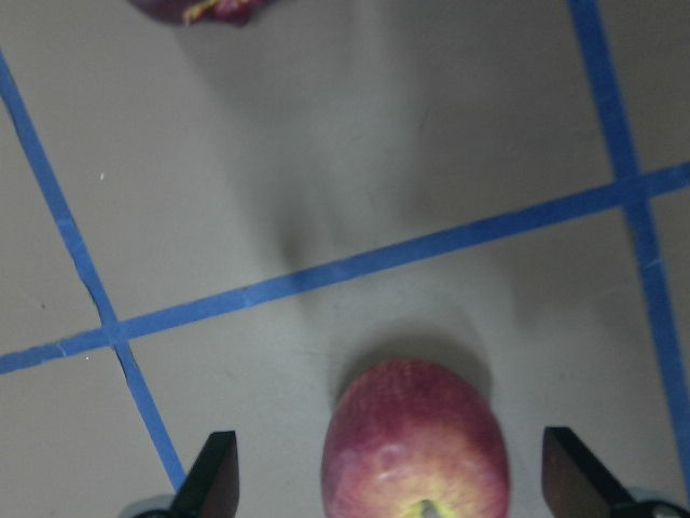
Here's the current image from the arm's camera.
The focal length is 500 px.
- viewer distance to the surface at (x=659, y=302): 20.5 centimetres.
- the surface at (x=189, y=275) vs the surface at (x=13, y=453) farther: The surface at (x=13, y=453).
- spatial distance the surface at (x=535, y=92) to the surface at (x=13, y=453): 30.8 centimetres.
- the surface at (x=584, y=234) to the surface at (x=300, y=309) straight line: 12.4 centimetres.
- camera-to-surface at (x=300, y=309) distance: 22.6 centimetres.
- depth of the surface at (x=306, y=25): 19.6 centimetres.
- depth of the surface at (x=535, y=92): 19.2 centimetres.
